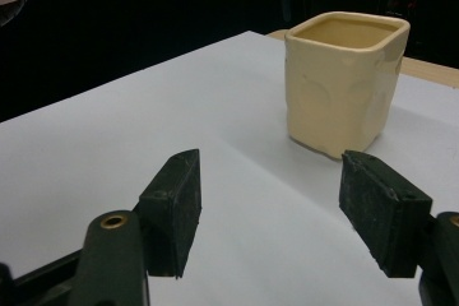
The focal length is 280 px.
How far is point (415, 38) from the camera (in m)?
1.712
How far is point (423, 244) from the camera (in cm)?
6.9
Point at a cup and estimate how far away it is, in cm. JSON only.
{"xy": [337, 89], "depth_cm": 21.4}
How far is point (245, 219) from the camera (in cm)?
22.3
